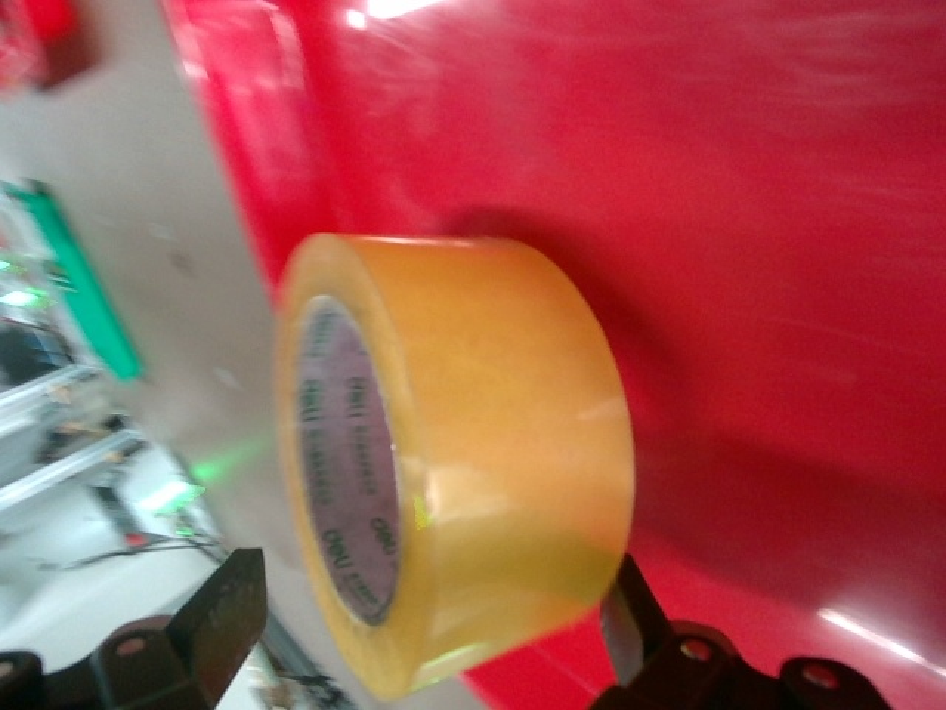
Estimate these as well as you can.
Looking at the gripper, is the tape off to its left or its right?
Right

